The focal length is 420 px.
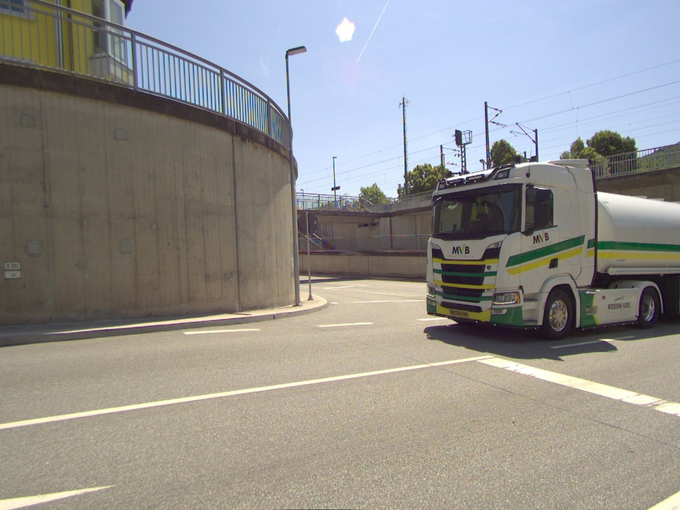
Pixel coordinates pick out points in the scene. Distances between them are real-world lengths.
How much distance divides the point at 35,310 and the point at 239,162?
5844 mm

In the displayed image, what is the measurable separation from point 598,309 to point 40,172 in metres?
11.7

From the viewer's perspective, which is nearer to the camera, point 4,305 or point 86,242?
point 4,305

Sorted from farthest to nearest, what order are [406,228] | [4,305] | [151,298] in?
1. [406,228]
2. [151,298]
3. [4,305]

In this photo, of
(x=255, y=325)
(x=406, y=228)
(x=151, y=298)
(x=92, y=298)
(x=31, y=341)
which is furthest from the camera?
(x=406, y=228)

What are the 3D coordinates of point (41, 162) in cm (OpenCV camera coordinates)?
(-557, -165, 759)

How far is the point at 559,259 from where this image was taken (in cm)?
855

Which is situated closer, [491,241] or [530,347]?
[530,347]

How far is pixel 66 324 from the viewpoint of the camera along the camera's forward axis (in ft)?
25.4

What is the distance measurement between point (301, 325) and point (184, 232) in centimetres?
343

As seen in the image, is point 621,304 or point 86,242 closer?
point 86,242

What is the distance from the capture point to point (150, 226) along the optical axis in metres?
8.98

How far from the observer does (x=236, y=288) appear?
36.0ft

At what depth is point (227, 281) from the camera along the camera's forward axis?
10.7m

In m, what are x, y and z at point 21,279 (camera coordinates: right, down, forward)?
(-5.77, 0.43, 7.34)

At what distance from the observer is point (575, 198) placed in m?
8.98

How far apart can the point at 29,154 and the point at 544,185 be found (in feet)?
32.1

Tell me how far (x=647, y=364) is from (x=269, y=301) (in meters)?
9.04

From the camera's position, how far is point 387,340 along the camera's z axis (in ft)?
26.4

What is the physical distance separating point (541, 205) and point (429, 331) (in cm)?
329

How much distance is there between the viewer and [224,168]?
10.7 meters

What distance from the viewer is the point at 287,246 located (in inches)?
563

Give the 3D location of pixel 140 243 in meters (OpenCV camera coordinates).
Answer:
(-4.28, -0.23, 8.80)
